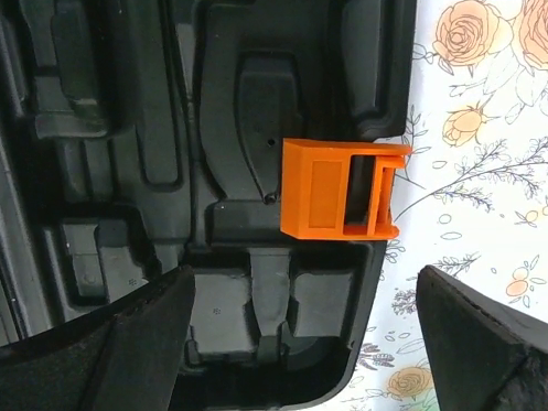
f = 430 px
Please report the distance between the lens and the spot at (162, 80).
Approximately 163 mm.
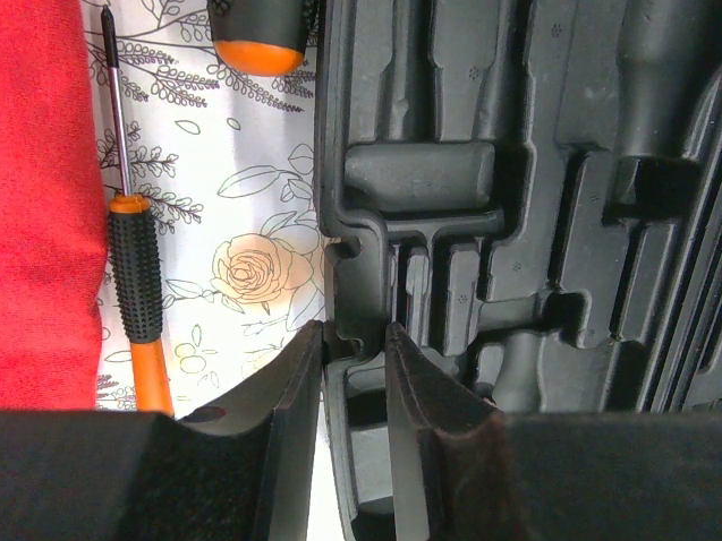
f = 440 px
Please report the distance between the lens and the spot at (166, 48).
Approximately 123 mm.
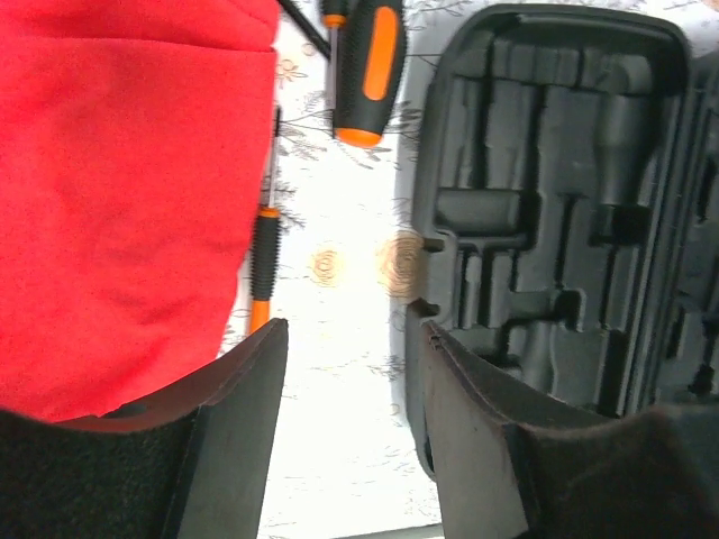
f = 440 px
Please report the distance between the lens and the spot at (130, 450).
Approximately 50 mm.
